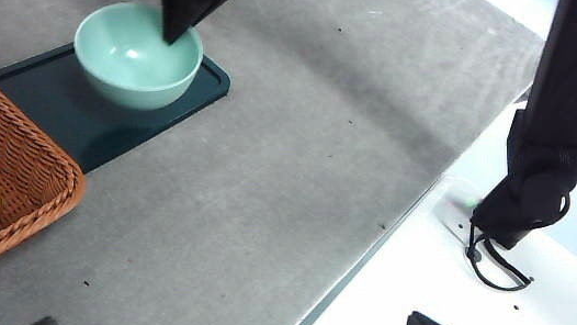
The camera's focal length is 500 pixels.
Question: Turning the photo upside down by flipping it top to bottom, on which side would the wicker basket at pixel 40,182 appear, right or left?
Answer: left

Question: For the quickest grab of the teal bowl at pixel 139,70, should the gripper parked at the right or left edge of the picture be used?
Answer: left

